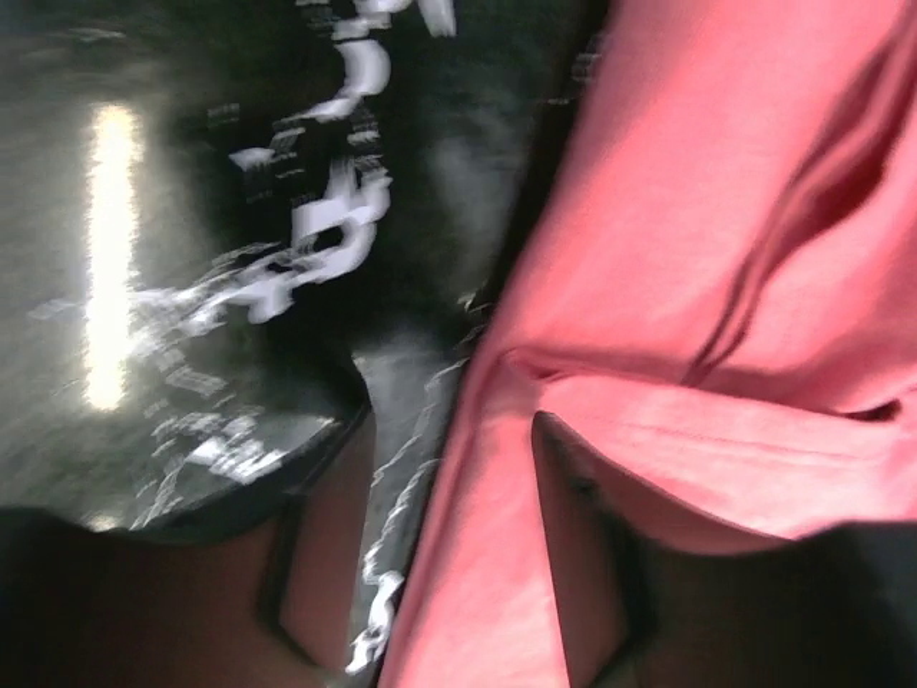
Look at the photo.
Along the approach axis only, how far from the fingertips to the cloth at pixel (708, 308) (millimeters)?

~26 mm

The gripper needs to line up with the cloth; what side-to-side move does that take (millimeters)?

70 mm to the right

